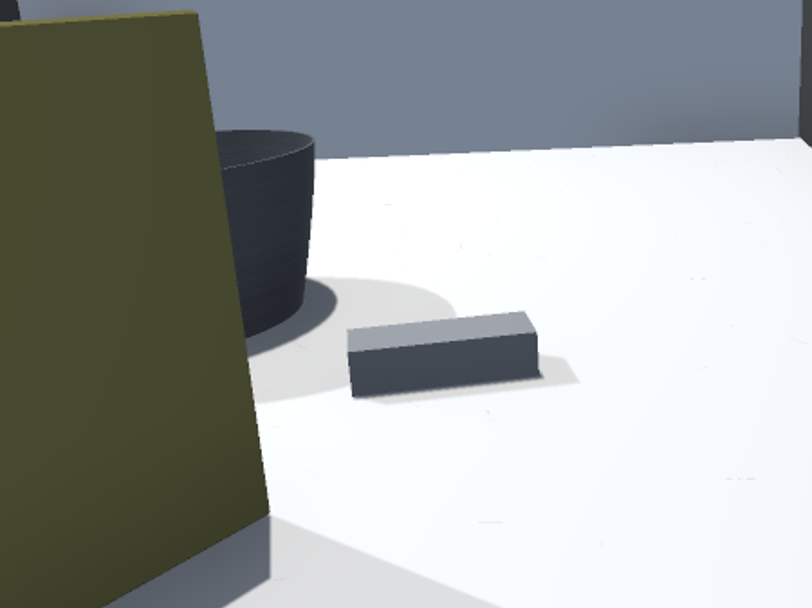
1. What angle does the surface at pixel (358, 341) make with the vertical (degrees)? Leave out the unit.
89
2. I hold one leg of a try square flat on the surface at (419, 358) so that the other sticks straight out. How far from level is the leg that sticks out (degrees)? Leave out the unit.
0
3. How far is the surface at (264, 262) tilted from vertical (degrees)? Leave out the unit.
12
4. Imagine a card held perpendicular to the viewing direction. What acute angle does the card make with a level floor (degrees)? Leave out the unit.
73
